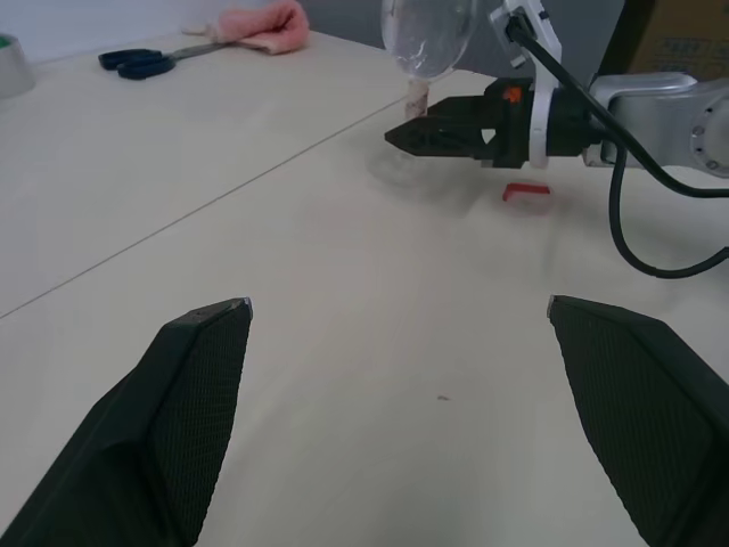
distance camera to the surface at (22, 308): 24.6 cm
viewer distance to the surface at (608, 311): 8.4 cm
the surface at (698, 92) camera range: 25.3 cm
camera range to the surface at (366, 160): 39.9 cm
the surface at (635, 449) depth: 7.2 cm
